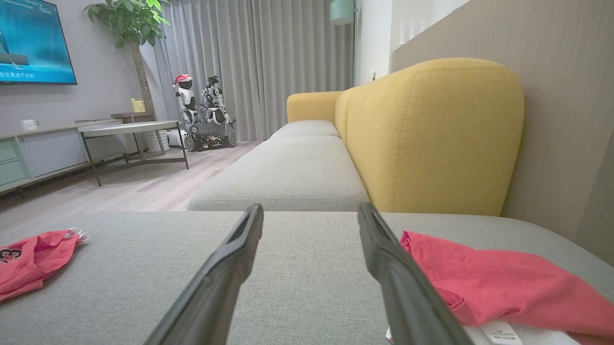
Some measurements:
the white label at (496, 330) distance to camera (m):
0.2
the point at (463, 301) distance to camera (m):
0.2
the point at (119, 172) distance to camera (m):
2.3
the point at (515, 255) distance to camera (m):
0.3
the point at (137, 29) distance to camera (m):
2.7
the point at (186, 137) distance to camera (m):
3.2
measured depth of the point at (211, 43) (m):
3.4
